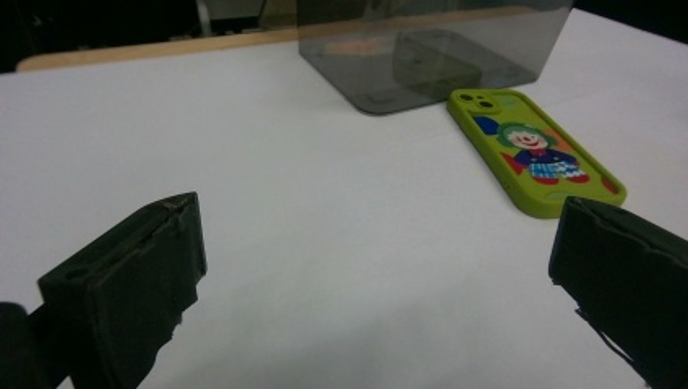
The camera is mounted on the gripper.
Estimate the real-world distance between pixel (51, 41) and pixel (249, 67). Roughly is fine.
Looks like 1.57 m.
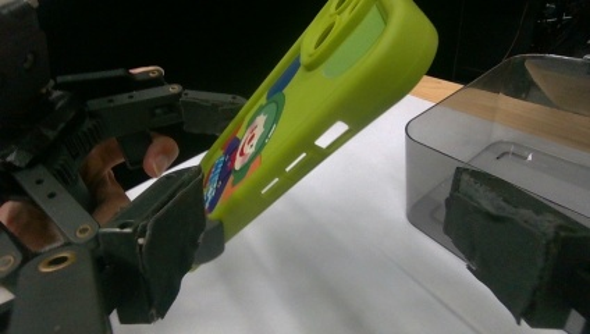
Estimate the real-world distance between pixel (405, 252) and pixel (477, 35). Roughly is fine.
Looks like 1.31 m.
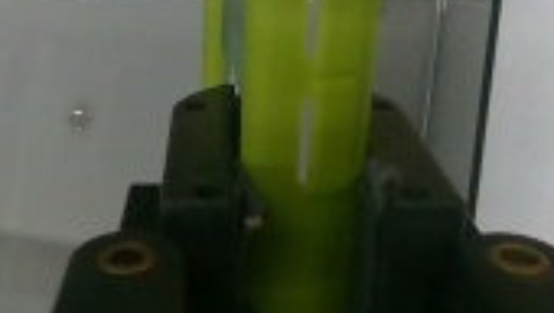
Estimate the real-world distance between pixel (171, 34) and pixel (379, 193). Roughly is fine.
Looks like 0.17 m.
